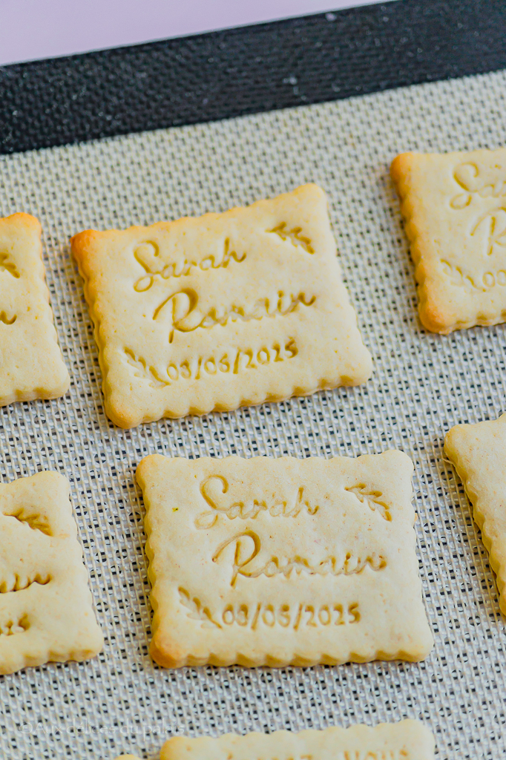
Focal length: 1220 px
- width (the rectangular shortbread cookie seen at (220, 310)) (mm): 62
